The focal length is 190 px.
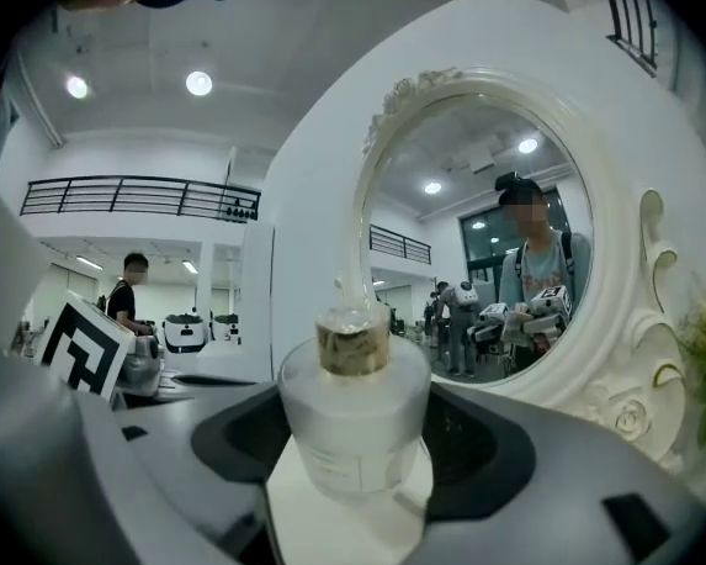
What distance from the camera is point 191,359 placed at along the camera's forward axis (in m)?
1.773

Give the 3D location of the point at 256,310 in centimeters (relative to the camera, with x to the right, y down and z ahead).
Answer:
(-80.1, 22.8, 145.0)

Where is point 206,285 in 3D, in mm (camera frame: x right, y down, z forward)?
(-2511, 37, 2732)

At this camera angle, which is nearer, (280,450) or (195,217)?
(280,450)

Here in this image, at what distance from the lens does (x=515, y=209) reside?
211 millimetres

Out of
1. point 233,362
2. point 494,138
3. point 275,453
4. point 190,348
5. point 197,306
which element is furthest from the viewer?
point 197,306

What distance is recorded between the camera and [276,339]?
4.329 feet

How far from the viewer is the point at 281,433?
7.9cm

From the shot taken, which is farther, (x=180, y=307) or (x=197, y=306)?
(x=180, y=307)

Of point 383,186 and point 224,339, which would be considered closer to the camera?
point 383,186

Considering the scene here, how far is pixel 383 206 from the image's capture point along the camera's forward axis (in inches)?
16.86

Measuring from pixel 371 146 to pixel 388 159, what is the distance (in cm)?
6.0

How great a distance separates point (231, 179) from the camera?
11.776 ft

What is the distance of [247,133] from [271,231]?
142.75 inches

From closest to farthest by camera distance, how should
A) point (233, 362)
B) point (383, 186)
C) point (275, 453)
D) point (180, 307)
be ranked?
point (275, 453) < point (383, 186) < point (233, 362) < point (180, 307)

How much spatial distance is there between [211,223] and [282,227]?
2.599 metres

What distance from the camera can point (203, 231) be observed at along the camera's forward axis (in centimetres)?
275.6

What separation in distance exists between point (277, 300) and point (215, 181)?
401.0 cm

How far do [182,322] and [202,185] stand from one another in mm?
2893

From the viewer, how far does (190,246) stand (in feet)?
9.203

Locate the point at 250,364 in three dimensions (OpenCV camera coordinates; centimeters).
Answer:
(-85.6, 67.9, 136.9)

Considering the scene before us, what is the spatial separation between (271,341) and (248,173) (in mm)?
4279

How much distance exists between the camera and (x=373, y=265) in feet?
1.452
